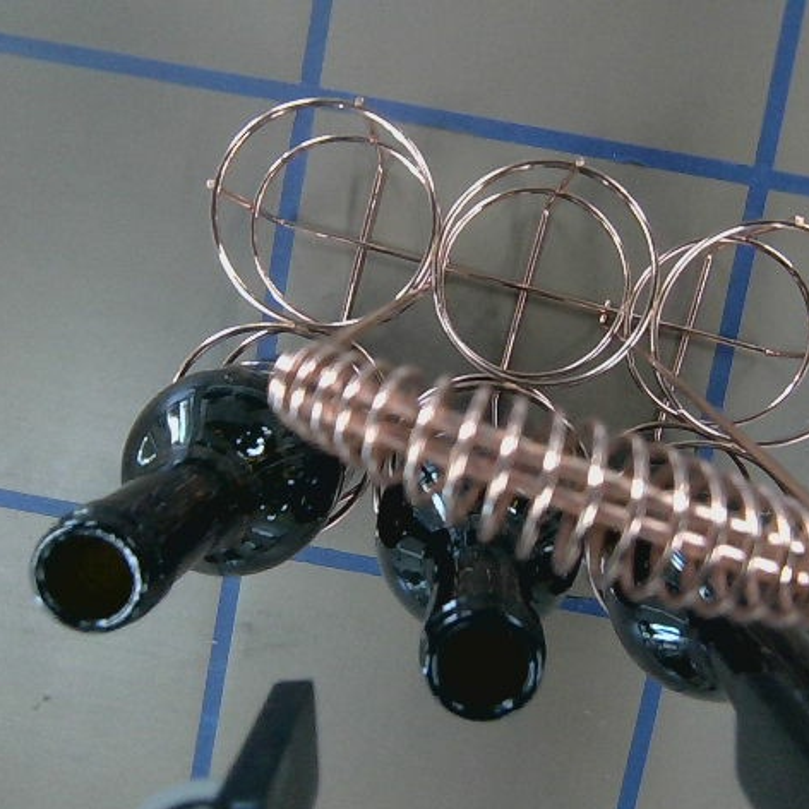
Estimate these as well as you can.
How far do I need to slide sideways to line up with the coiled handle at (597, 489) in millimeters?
Right: 5 millimetres.
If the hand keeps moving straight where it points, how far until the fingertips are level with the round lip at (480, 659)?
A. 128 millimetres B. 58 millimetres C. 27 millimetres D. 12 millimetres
D
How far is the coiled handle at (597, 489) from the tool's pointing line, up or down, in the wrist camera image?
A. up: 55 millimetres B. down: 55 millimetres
A
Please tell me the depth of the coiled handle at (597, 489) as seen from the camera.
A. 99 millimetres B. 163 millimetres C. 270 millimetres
A
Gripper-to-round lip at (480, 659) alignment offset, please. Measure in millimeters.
Left: 8 millimetres, up: 4 millimetres.
